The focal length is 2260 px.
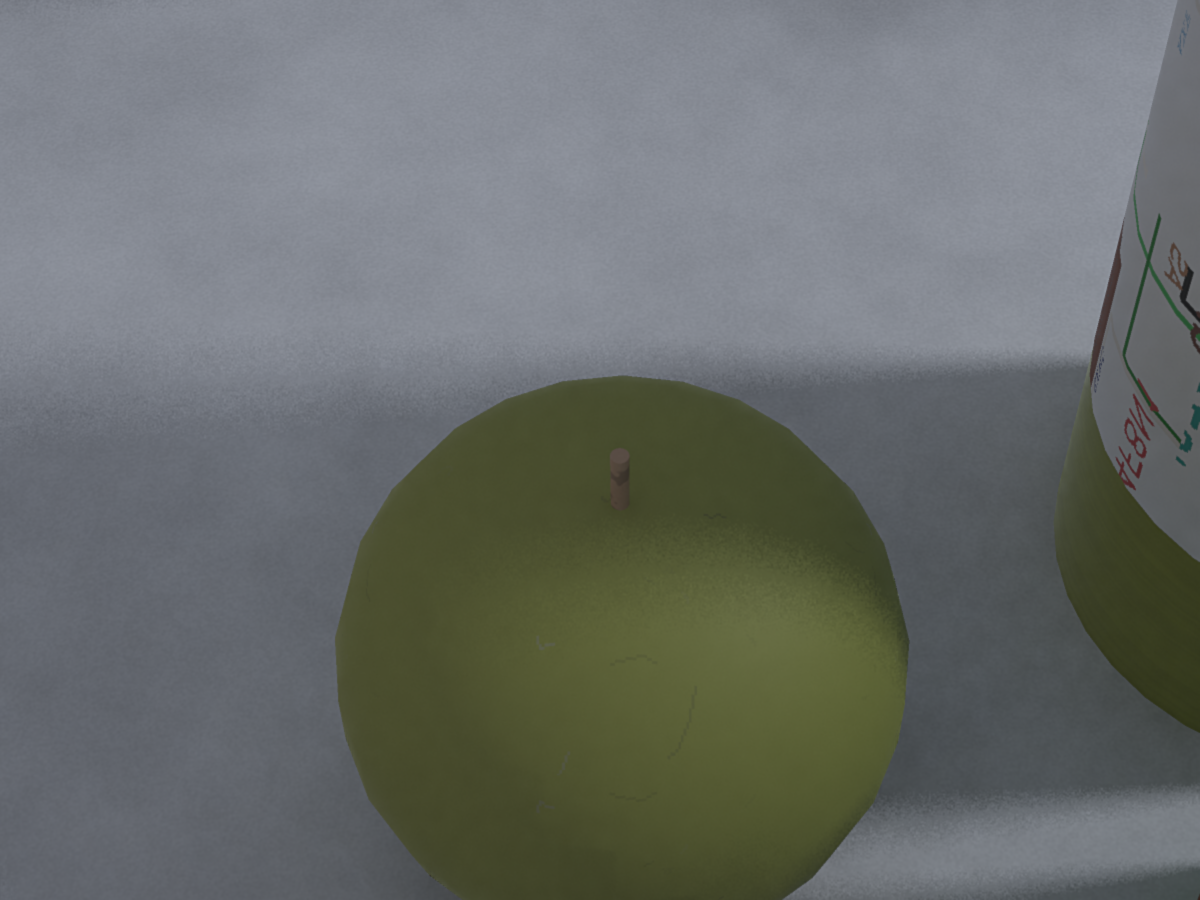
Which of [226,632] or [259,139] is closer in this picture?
[226,632]

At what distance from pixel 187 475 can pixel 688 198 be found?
11.2cm

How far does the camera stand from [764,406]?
408 millimetres

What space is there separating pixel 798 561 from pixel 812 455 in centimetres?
2.5

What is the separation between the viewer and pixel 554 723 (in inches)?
11.43

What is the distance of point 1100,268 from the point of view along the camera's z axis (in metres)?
0.427

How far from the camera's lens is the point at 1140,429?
335 mm

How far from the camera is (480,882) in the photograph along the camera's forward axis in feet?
1.007

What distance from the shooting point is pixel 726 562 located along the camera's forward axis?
296mm

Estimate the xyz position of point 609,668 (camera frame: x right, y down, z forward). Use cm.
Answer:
(0.1, 2.8, 29.0)

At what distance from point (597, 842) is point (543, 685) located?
0.073 ft

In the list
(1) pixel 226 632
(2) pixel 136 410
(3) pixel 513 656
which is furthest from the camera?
(2) pixel 136 410

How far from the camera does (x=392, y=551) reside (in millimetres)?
310

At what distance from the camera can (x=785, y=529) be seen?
30.3cm

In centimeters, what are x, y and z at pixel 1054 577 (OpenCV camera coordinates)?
(7.7, 2.2, 38.4)

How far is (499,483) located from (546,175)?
0.497ft

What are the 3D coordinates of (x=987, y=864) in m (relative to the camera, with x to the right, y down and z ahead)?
(0.060, 0.064, 0.351)

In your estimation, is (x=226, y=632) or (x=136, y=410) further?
(x=136, y=410)

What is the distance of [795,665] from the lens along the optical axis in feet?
0.971

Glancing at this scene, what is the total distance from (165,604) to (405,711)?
95mm

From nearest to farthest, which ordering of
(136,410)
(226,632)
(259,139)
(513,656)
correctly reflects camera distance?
(513,656) → (226,632) → (136,410) → (259,139)

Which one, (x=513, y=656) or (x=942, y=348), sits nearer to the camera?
(x=513, y=656)
